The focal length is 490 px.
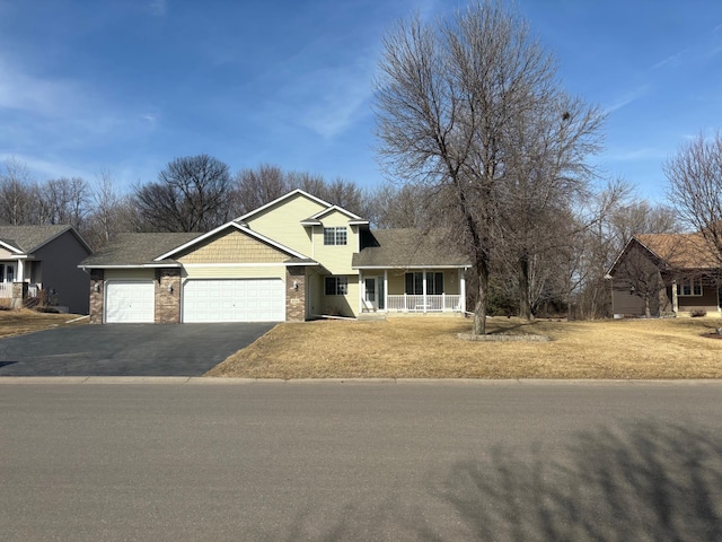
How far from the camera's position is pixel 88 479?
182 inches

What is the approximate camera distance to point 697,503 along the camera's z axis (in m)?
4.07

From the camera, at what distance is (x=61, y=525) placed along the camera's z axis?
12.1ft

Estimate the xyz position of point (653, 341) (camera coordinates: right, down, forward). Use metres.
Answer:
(9.42, 2.27, 15.88)

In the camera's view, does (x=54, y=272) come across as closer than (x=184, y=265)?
No

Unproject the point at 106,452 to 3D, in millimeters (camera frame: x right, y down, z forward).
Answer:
(-2796, 1990, 5422)

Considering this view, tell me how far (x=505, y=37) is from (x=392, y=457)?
1385 cm

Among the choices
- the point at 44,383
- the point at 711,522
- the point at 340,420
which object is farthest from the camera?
the point at 44,383

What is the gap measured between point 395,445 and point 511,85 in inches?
509

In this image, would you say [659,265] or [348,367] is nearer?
[348,367]

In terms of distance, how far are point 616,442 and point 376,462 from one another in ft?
9.60

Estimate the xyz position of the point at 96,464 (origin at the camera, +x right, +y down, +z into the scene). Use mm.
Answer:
(-2689, 1967, 5016)

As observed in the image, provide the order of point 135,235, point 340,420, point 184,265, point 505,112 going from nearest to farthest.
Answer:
point 340,420
point 505,112
point 184,265
point 135,235

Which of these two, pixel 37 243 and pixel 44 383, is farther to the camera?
pixel 37 243

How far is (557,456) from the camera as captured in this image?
523cm

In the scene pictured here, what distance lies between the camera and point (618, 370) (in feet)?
35.5

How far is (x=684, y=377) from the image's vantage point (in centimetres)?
1020

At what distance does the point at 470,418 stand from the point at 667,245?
2660 centimetres

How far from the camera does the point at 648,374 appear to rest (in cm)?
1049

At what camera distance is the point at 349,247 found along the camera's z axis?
27.9m

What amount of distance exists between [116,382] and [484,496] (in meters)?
8.53

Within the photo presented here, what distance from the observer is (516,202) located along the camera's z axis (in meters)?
15.0

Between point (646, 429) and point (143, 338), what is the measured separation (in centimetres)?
1545
